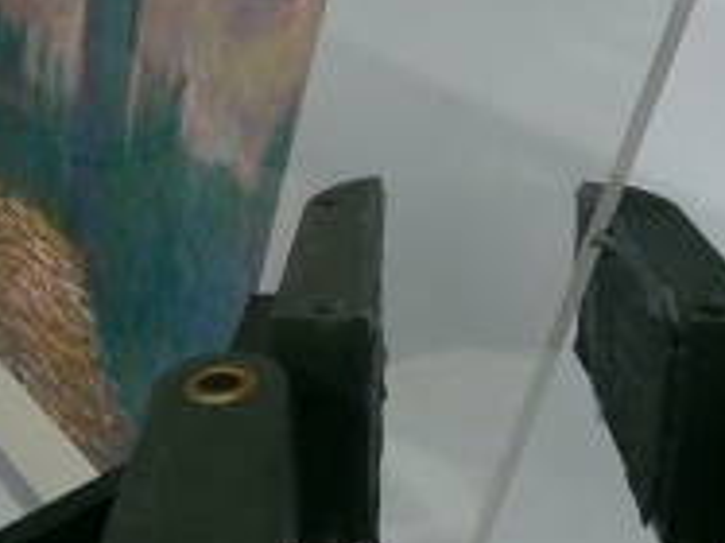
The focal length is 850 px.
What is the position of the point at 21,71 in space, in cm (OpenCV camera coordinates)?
(-7.1, -4.2, 17.6)

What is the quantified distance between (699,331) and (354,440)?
31 millimetres

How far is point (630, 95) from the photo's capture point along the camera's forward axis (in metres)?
0.08

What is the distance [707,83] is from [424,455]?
0.28 meters

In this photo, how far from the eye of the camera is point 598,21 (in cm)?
7.7

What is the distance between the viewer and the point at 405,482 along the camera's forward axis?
0.10 m

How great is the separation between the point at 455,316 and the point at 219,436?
3.7cm

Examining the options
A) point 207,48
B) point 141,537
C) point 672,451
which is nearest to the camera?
point 141,537

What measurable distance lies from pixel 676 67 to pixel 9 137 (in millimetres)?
258

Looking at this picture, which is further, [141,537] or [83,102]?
[83,102]

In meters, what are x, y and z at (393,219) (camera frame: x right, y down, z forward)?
(0.004, -0.006, 0.095)

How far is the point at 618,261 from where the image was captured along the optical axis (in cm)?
8.5

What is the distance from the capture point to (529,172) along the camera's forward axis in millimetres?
84

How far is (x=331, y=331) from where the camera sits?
73 millimetres

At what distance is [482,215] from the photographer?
8.8cm

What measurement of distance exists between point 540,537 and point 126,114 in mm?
165

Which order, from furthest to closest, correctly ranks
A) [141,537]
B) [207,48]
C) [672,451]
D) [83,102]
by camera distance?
[83,102]
[207,48]
[672,451]
[141,537]

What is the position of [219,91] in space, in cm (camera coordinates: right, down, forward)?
(-2.1, -2.6, 12.3)

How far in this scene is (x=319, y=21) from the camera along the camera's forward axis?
101mm

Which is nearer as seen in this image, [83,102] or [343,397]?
[343,397]

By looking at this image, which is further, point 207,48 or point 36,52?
point 36,52

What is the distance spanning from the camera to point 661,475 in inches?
3.08

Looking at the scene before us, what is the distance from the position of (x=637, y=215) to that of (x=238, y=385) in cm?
4.6
